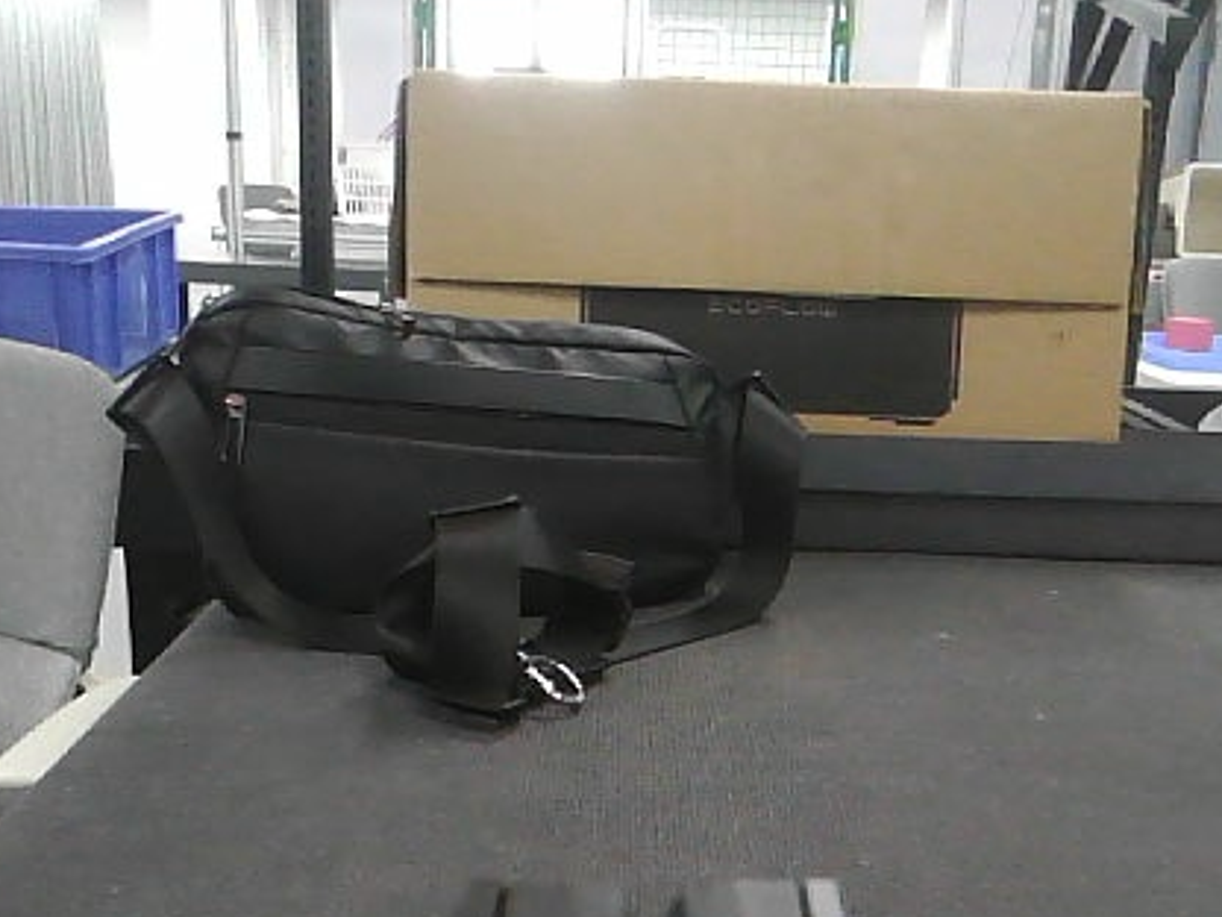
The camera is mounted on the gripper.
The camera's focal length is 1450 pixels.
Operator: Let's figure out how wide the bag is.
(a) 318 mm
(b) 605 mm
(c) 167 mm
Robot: a
